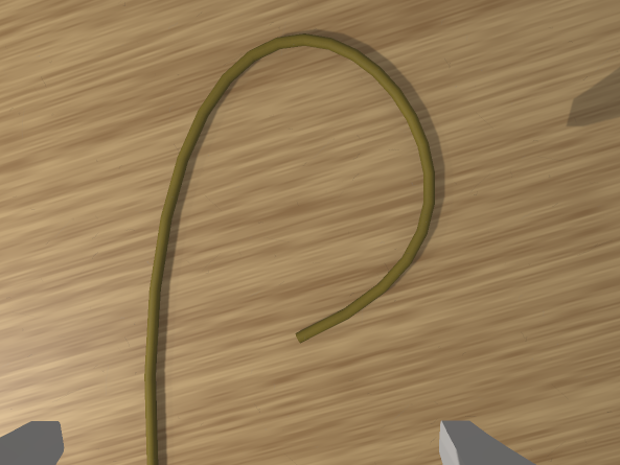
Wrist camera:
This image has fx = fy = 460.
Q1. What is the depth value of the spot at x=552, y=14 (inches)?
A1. Approximately 9.5 in.

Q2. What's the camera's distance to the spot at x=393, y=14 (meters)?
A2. Approximately 0.246 m.

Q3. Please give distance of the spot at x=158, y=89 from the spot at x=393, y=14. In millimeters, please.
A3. Approximately 134 mm.

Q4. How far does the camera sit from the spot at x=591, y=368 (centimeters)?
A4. Approximately 25.4 cm.

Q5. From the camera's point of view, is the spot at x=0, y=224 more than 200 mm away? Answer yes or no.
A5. Yes.

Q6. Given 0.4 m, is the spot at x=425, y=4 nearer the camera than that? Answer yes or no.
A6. Yes.

